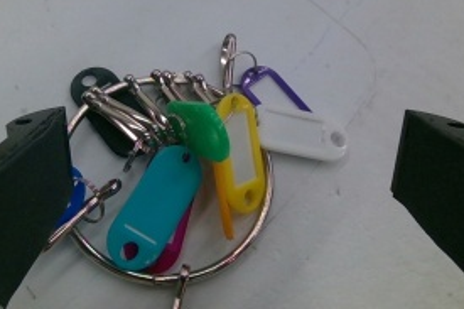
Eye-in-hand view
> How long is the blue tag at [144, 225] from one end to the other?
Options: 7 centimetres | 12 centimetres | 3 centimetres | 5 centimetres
5 centimetres
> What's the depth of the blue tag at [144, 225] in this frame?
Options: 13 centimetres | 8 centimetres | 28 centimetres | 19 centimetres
13 centimetres
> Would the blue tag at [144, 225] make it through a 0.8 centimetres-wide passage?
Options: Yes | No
No
